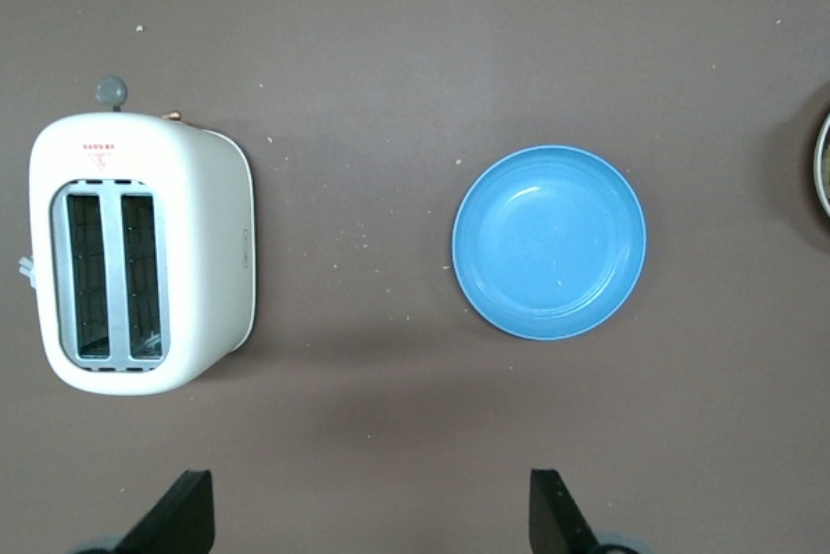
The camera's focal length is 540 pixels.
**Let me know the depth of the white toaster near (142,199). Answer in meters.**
Depth: 0.43 m.

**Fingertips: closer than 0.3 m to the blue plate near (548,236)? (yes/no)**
no

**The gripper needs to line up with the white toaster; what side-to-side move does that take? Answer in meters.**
Something like 0.20 m to the left.

